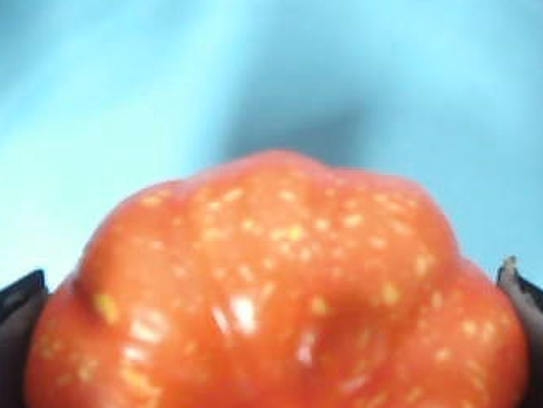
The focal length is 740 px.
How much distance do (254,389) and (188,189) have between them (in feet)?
0.100

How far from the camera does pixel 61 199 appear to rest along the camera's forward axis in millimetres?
191

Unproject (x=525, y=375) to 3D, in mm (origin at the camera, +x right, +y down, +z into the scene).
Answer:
(39, 26, 116)

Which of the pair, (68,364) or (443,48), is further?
(443,48)

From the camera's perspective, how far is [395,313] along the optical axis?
10.1 cm

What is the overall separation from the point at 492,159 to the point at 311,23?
0.186 ft

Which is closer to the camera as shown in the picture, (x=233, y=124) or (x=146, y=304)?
(x=146, y=304)

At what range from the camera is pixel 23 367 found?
0.115 metres

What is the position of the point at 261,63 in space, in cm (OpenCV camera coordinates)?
(-0.3, -3.6, 18.8)

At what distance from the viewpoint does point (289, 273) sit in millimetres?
99

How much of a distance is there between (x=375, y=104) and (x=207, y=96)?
0.043 meters

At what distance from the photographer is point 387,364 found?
4.00 inches

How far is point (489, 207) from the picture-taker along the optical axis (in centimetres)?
18.5

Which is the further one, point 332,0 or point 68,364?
point 332,0

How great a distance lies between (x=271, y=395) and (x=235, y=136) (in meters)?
0.101

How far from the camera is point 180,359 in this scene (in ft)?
0.321

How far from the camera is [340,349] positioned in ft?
0.325

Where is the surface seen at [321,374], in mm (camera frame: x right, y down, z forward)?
(6, 22, 99)

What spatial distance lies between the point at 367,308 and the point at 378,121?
0.095 meters

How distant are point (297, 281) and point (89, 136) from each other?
0.108m

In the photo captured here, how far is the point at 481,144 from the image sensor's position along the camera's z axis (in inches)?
7.27
